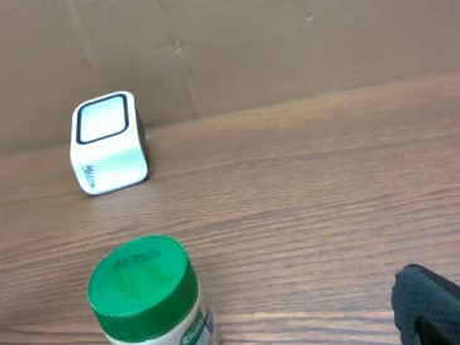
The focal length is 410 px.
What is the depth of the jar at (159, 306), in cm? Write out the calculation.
True span ≈ 6.1 cm
Edge pixels: (104, 330), (200, 289)
Apparent span = √((200 − 104)² + (330 − 289)²) = 104 px
Depth = focal length × true span / apparent span = 410 × 6.1 / 104 = 24.0 cm
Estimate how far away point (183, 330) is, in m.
0.234
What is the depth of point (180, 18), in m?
0.594
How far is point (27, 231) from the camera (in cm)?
49.8
